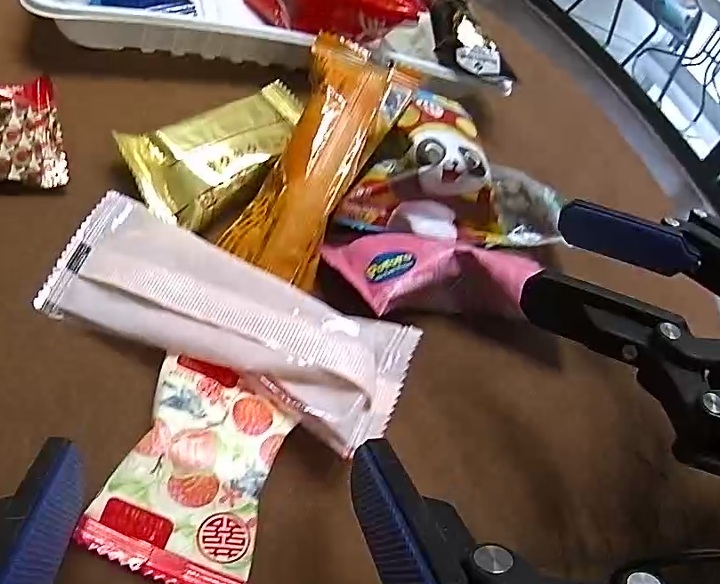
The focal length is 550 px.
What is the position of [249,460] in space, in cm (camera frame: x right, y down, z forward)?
(-2.6, 4.1, 12.7)

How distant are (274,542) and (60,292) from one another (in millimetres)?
95

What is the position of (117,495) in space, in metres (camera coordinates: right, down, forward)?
(-0.056, 0.049, 0.114)

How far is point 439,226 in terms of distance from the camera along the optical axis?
200mm

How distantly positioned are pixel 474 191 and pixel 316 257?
7.0 cm

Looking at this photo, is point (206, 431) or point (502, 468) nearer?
point (206, 431)

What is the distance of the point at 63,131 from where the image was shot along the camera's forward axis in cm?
18.3

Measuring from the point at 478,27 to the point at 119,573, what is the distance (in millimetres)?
330

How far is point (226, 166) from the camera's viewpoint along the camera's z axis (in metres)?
0.176

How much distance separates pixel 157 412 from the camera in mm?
127

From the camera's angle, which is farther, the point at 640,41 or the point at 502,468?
the point at 640,41

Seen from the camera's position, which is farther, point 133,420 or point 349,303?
point 349,303

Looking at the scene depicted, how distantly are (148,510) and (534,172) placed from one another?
27.8cm

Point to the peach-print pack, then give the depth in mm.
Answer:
[203,470], 122 mm

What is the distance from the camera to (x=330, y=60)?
18.7cm

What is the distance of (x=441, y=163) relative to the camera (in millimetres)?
187

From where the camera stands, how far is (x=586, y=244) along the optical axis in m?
0.202

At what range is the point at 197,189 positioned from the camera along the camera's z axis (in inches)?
6.66
